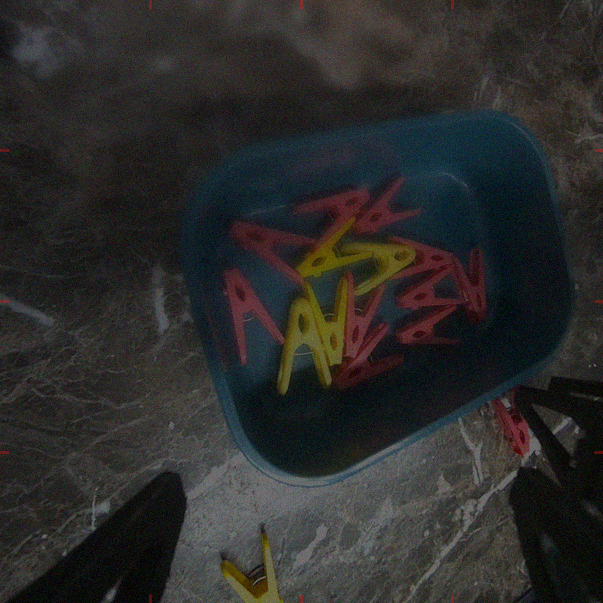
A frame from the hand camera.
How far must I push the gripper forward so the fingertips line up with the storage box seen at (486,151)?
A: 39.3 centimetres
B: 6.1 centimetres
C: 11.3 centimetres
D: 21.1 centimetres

D: 21.1 centimetres

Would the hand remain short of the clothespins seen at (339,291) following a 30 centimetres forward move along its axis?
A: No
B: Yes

A: No

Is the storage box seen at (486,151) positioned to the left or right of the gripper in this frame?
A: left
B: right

B: right

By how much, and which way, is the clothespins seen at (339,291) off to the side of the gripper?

Left 0.3 centimetres.

